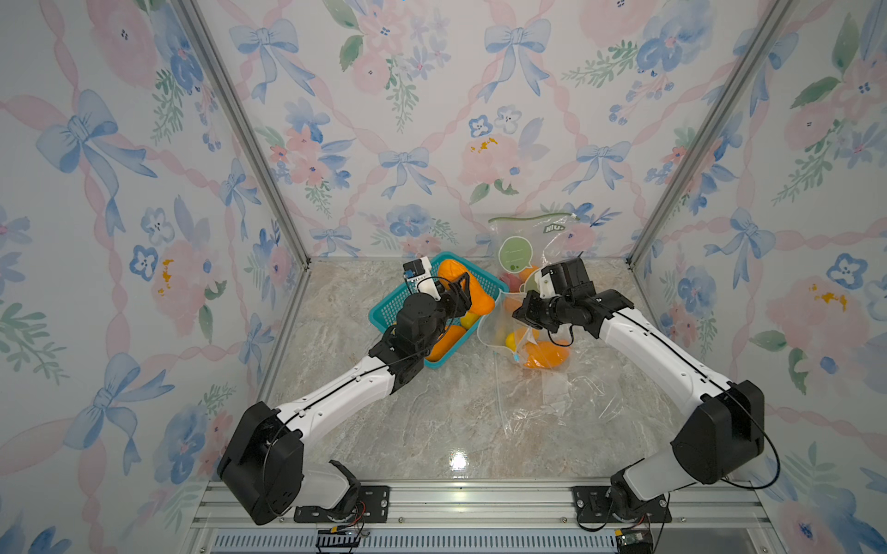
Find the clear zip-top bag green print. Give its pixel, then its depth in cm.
(521, 243), 97.5 cm
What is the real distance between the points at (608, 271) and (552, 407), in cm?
56.7
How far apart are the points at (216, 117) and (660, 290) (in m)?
1.335
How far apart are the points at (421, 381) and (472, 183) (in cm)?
59.8
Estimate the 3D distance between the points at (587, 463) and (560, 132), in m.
0.840
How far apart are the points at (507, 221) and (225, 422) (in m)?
0.873
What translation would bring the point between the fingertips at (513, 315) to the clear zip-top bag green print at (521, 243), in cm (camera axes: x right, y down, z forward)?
4.9, -19.5, 13.5
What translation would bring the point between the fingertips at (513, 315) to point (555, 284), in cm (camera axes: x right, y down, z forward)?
5.4, -6.9, -16.3
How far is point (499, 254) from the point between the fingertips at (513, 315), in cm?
20.9
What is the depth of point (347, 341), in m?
1.019
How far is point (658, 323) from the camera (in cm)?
112.3
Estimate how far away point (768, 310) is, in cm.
75.0
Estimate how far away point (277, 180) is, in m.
1.023
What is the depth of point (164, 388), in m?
0.651
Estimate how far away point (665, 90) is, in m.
0.841
